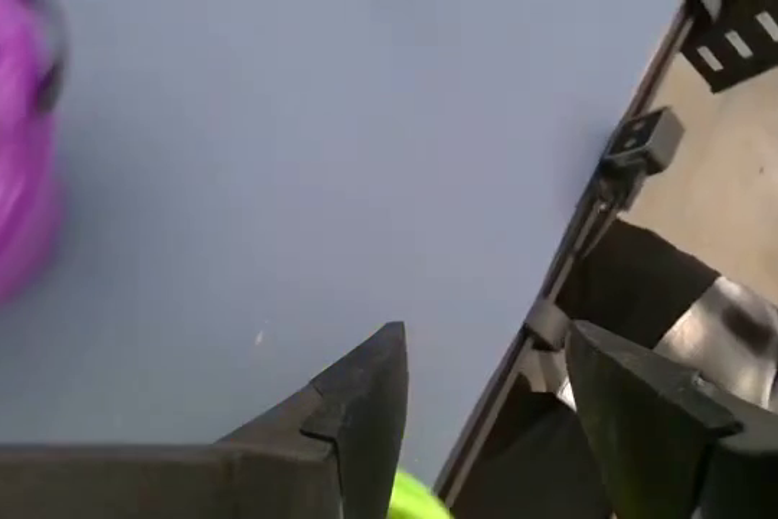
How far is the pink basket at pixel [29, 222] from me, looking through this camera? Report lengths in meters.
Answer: 0.169
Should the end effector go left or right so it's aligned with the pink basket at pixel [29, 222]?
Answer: left
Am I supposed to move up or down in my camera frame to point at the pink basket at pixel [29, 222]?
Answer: up
